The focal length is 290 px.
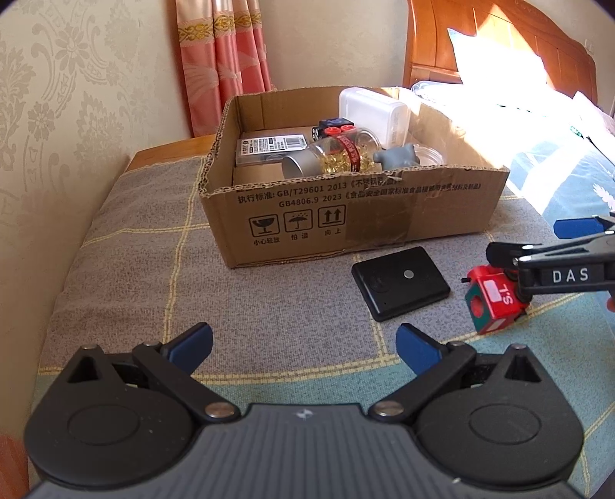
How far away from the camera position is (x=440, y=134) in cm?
28.9

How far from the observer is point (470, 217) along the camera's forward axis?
0.226 m

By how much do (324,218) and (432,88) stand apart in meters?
1.158

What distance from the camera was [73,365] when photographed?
2.52 inches

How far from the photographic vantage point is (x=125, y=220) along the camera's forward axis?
27.2 cm

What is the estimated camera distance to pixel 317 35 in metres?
1.032

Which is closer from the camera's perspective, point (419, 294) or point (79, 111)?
point (419, 294)

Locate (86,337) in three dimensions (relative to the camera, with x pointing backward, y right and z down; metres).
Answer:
(-0.183, -0.183, 0.067)

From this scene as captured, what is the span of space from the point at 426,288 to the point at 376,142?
0.150 metres

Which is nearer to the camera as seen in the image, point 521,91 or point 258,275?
point 258,275

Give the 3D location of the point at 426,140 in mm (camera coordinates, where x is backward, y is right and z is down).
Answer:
(-324, 158, -151)

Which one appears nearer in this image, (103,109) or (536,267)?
(536,267)

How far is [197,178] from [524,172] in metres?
0.782

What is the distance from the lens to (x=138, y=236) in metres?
0.256

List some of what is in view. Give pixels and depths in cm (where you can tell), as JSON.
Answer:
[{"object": "patterned wall", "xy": [77, 96]}, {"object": "grey toy", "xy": [396, 157], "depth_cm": 24.5}, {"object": "capsule bottle", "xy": [334, 157], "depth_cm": 24.3}, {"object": "cardboard box", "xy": [346, 214], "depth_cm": 20.5}, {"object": "red toy train", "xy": [496, 303], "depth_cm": 16.3}, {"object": "flat black box", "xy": [399, 282], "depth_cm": 20.8}]

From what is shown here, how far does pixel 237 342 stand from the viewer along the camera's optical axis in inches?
7.47

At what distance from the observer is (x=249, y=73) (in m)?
0.822

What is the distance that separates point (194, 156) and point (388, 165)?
26.1 cm
